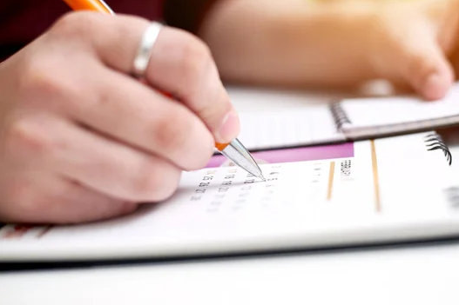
Q: Before I go further, how long is the silver ring?
(1) 13cm (2) 7cm (3) 2cm (4) 4cm
A: (3)
